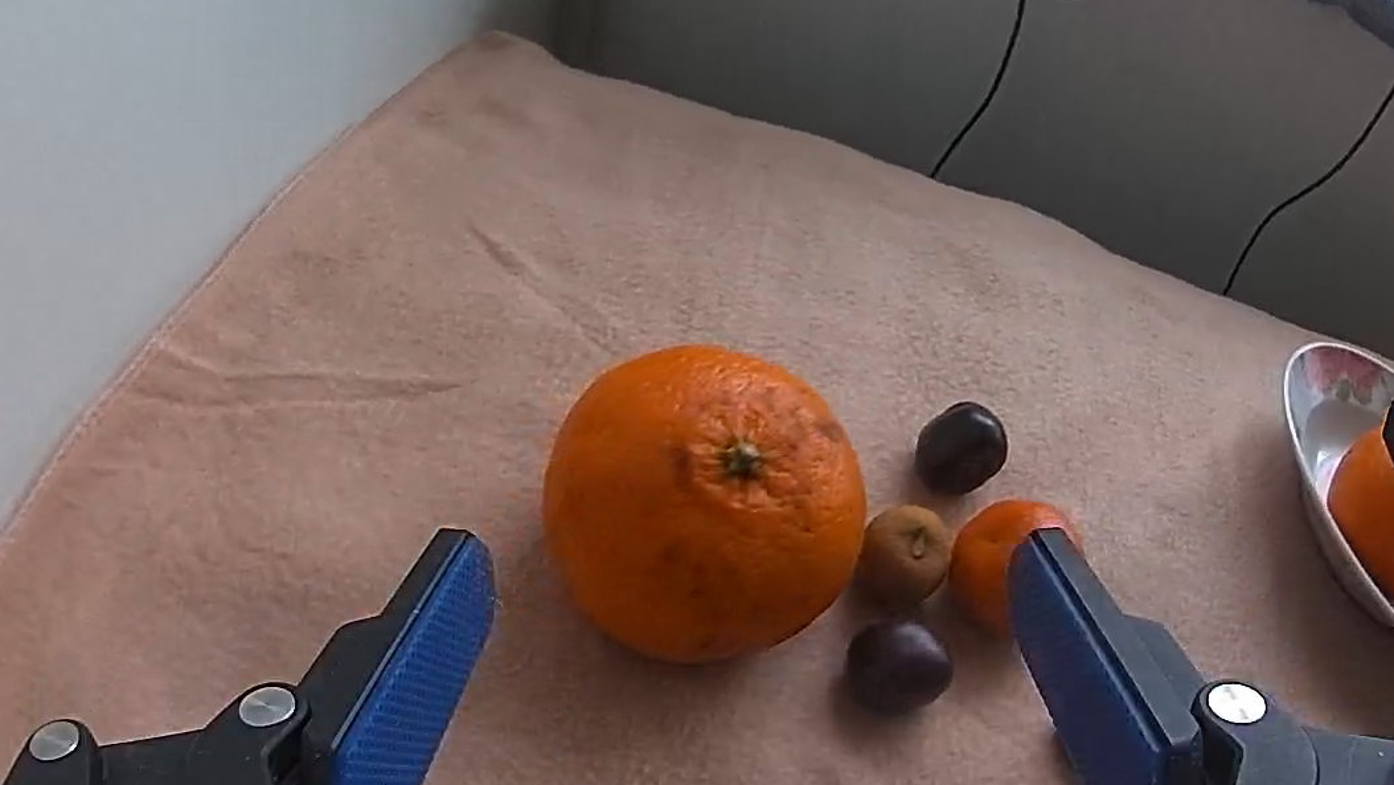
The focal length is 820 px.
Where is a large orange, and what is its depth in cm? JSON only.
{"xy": [705, 503], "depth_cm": 15.6}
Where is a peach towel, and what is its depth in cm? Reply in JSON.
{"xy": [636, 265], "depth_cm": 27.4}
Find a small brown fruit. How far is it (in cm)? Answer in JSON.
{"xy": [903, 556], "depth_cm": 19.6}
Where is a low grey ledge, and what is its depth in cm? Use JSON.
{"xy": [1033, 27], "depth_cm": 44.9}
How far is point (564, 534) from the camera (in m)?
0.164
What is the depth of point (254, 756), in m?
0.061
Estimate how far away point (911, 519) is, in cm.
20.3
